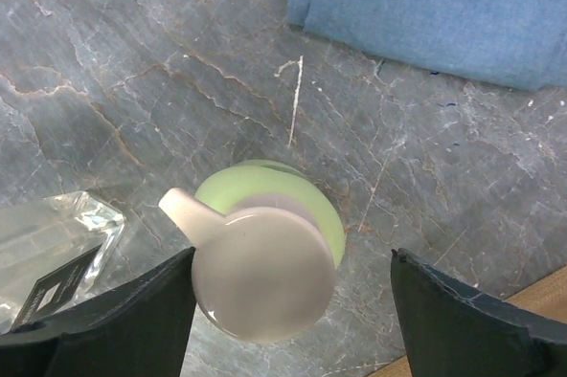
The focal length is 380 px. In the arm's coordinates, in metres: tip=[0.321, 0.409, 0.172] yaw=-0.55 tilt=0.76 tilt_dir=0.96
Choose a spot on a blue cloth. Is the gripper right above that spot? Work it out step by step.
Blue cloth: pixel (516, 37)
Where the gripper would land: (294, 260)
Gap right in the image ≈ 0.162 m
Gap up in the image ≈ 0.128 m
Image right, in the arm's axes = (cos(yaw), sin(yaw)) = (cos(-0.55), sin(-0.55)) = (0.853, -0.523)
Image up, in the arm's axes = (-sin(yaw), cos(yaw)) = (0.523, 0.853)
Move = gap right × image right + gap up × image up = 0.162 × (0.853, -0.523) + 0.128 × (0.523, 0.853) = (0.205, 0.024) m
Target = tip + move = (0.321, 0.409) + (0.205, 0.024) = (0.526, 0.433) m
Distance to move = √(0.205² + 0.024²) = 0.206 m
Lined up (within 0.02 m)? 0.206 ≥ 0.02, so no
